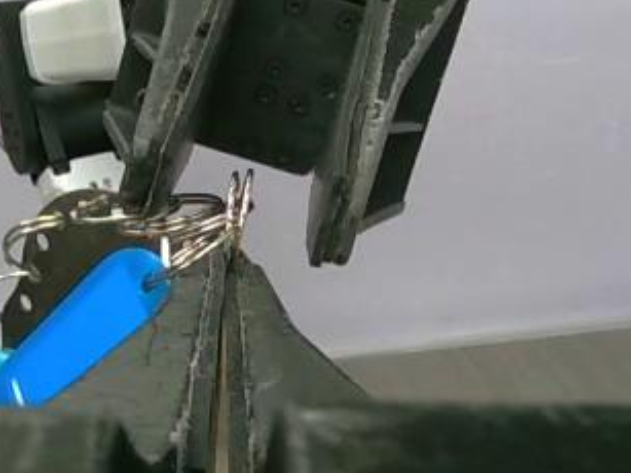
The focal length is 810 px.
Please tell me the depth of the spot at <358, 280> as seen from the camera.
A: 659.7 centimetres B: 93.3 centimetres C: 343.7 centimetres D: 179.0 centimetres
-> B
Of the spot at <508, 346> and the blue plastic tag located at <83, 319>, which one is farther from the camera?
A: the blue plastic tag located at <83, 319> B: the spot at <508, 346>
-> B
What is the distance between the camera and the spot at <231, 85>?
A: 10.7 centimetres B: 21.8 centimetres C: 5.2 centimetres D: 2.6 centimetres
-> B
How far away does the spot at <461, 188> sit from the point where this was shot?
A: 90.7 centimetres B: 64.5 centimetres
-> A
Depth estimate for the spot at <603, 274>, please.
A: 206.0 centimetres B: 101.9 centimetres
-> B
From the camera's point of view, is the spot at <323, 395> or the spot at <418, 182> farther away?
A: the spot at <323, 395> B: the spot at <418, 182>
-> B
